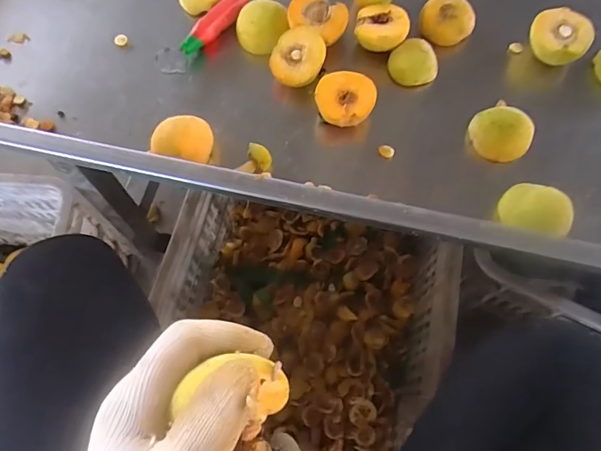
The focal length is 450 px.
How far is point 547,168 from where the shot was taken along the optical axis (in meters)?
0.458

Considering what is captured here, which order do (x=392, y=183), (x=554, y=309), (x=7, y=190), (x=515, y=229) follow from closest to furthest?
(x=515, y=229), (x=392, y=183), (x=554, y=309), (x=7, y=190)

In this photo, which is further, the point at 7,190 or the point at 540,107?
the point at 7,190

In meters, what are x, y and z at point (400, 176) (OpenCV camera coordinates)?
(0.103, -0.050, 0.461)

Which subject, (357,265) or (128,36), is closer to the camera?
(128,36)

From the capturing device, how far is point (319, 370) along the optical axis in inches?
27.07

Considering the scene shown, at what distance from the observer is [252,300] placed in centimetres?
71.4

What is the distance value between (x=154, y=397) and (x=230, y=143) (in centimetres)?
32.9

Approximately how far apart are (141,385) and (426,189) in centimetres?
34.3

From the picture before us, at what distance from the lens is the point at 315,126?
486 millimetres

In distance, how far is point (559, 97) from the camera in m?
0.501

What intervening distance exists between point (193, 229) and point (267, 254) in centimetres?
18.4

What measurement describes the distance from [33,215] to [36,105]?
0.885ft

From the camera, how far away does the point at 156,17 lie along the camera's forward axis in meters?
0.560

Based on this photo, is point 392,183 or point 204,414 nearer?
point 204,414

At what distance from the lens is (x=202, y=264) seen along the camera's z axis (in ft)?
2.208

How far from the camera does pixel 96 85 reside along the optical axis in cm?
51.9

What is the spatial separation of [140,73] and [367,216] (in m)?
0.323

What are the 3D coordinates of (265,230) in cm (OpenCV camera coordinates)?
(-6.0, 0.9, 76.7)

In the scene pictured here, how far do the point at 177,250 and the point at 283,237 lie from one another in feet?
0.748

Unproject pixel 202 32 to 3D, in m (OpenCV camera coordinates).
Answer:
(-0.111, -0.220, 0.514)

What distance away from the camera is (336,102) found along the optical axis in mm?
455

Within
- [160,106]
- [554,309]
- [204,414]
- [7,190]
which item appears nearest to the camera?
[204,414]
